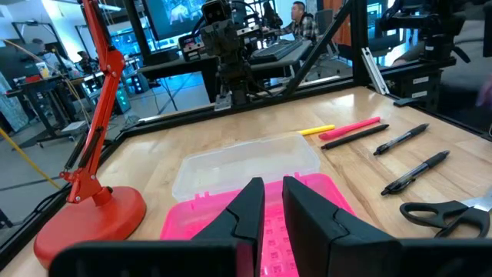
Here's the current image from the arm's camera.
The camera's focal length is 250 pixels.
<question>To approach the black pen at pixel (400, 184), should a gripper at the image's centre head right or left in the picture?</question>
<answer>right</answer>
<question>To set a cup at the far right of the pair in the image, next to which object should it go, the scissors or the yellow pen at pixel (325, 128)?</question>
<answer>the scissors</answer>
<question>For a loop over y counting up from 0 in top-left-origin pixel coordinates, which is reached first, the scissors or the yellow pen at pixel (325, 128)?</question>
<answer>the yellow pen</answer>
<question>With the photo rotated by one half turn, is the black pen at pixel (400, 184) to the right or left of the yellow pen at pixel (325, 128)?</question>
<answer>left</answer>
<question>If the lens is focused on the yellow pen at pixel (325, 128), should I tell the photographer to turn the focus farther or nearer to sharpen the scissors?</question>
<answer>nearer</answer>
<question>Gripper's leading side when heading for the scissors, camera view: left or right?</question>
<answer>right</answer>
